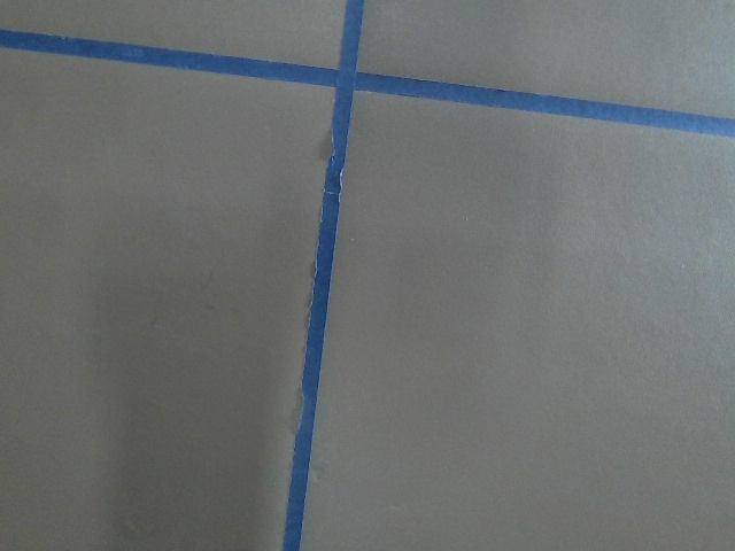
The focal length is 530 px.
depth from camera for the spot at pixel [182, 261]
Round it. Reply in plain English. About 31 cm.
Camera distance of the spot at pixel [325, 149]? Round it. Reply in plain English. About 31 cm from the camera.
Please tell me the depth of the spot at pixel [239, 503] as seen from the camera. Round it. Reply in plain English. Roughly 31 cm from the viewpoint.
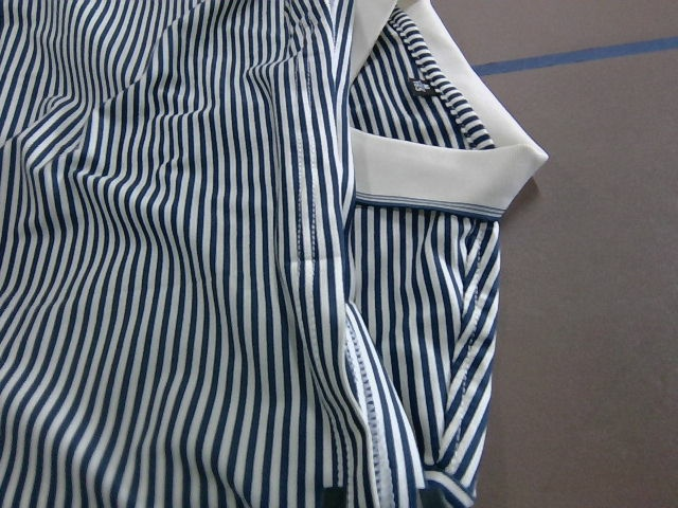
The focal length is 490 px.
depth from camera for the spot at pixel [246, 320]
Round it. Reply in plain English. About 21 cm.
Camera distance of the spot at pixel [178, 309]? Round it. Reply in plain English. About 22 cm from the camera.
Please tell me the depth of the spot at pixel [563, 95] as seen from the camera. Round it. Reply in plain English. Roughly 28 cm from the viewpoint.
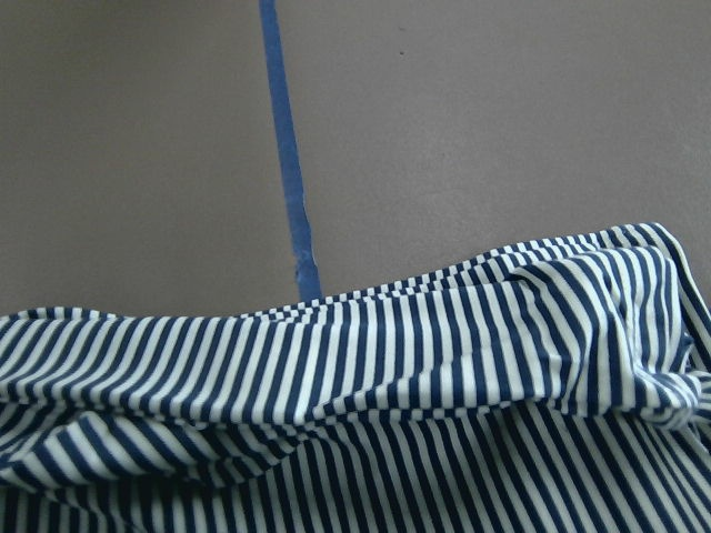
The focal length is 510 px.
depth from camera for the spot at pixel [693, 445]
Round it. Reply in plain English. About 19 cm.
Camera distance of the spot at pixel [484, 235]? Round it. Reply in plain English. About 24 cm from the camera.
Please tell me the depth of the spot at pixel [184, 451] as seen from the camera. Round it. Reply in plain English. Roughly 17 cm from the viewpoint.
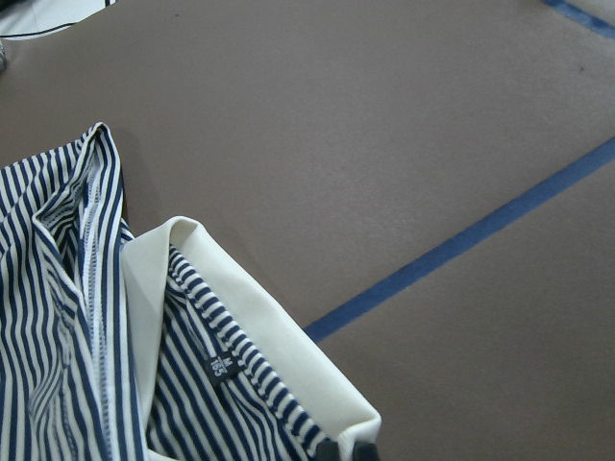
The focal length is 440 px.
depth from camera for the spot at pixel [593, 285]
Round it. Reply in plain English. About 20 cm.
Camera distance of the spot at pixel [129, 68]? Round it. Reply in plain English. About 37 cm from the camera.
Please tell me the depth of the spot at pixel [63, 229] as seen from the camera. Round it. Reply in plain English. Roughly 28 cm from the viewpoint.
